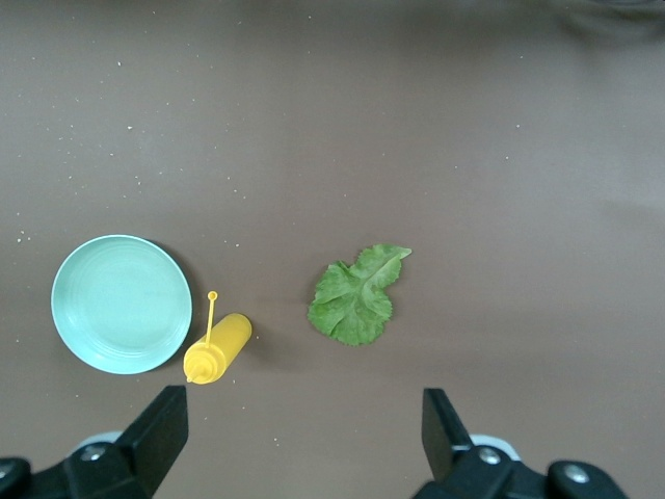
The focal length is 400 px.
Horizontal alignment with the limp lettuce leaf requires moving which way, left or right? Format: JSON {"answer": "right"}
